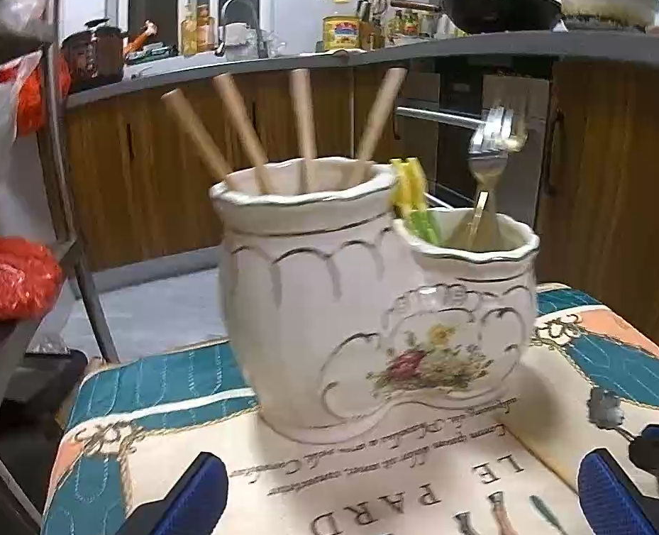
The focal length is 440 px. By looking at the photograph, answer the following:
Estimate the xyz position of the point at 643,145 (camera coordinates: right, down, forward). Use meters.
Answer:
(0.413, -0.188, 0.466)

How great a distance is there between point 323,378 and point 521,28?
121.3cm

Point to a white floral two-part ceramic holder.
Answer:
(376, 311)

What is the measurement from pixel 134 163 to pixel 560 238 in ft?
4.575

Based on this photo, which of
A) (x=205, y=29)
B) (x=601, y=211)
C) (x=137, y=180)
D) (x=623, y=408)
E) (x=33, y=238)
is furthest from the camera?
(x=205, y=29)

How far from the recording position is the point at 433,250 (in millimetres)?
203

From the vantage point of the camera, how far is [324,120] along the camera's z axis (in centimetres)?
159.3

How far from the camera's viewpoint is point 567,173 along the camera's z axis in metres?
0.626

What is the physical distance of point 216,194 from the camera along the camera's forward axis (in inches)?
7.22

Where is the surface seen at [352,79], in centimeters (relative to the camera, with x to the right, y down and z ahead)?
(6.5, -71.7, 154.7)

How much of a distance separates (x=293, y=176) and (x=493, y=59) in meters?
0.749

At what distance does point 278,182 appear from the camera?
22.8 cm

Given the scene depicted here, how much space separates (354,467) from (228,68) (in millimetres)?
1510

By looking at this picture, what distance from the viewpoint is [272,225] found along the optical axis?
171 millimetres

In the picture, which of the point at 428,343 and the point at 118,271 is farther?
the point at 118,271

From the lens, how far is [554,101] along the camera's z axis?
624mm

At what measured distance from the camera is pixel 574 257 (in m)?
0.638

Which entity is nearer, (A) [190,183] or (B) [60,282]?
(B) [60,282]
